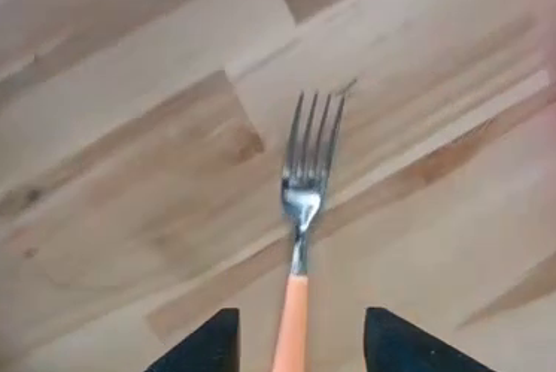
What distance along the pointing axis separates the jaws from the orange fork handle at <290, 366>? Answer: 13.5cm forward.
